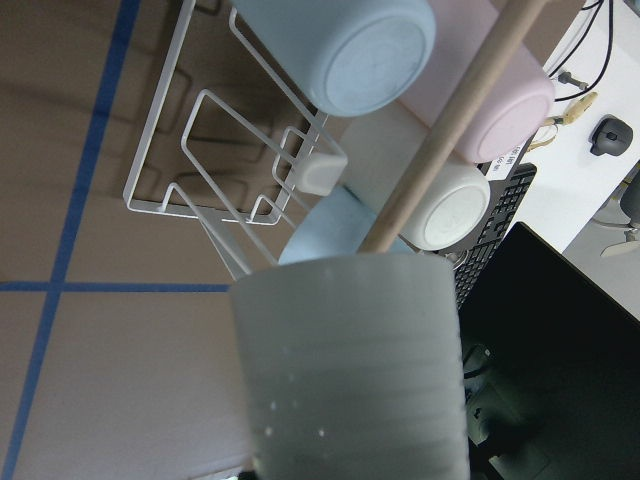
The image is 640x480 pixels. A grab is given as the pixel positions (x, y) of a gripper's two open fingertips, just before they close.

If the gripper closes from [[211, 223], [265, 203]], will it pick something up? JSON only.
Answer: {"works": true}

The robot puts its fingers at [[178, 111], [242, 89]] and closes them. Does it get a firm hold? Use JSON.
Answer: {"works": false, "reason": "off_balance"}

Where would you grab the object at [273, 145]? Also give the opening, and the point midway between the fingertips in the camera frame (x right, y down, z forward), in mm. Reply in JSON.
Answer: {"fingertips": [[202, 206], [252, 194]], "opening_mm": 35, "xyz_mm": [-64, -26, 314]}

